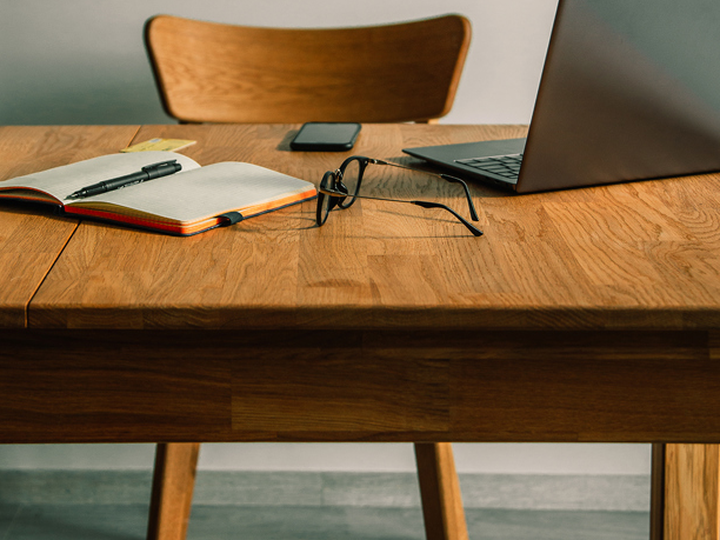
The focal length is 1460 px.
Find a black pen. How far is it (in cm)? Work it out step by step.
Position in the image: (127, 180)
Edges: (65, 199), (180, 164)
Apparent size = sqrt((180 - 65)**2 + (199 - 164)**2) = 120 px
Actual size ~ 10.9 cm
Depth = focal length * actual size / apparent size = 1460 * 10.9 / 120 = 132.6 cm
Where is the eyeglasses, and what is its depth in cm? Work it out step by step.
Position in the image: (351, 185)
Edges: (320, 184), (473, 202)
Apparent size = sqrt((473 - 320)**2 + (202 - 184)**2) = 154 px
Actual size ~ 13.4 cm
Depth = focal length * actual size / apparent size = 1460 * 13.4 / 154 = 127.0 cm
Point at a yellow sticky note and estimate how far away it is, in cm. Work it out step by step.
Position in the image: (159, 145)
Edges: (120, 150), (195, 141)
Apparent size = sqrt((195 - 120)**2 + (150 - 141)**2) = 76 px
Actual size ~ 7.7 cm
Depth = focal length * actual size / apparent size = 1460 * 7.7 / 76 = 147.9 cm
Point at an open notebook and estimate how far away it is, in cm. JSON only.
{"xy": [161, 194], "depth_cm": 123.7}
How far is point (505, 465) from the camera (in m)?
1.996
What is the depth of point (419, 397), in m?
1.039
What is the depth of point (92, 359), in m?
1.042
